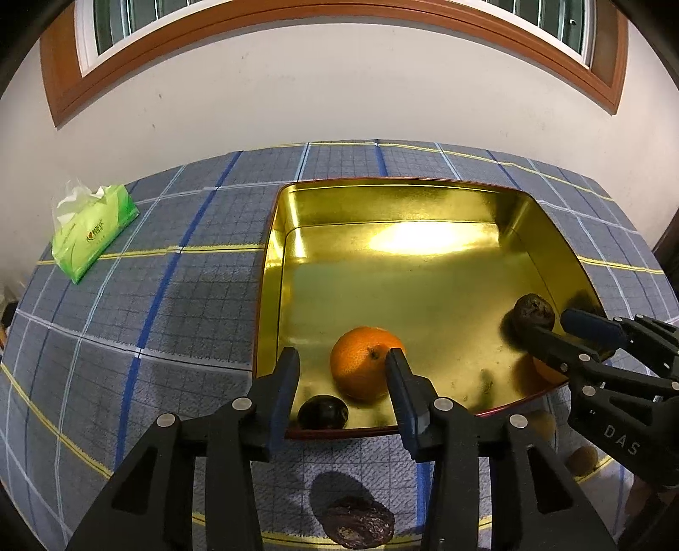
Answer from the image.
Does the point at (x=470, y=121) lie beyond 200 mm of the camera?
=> yes
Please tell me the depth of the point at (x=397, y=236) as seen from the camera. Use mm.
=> 225
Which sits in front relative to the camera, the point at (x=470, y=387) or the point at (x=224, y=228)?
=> point at (x=470, y=387)
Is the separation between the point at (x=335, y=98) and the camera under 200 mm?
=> no
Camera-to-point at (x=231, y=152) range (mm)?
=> 353
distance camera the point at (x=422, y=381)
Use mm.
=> 88
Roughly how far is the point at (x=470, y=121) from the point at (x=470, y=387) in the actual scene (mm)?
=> 549
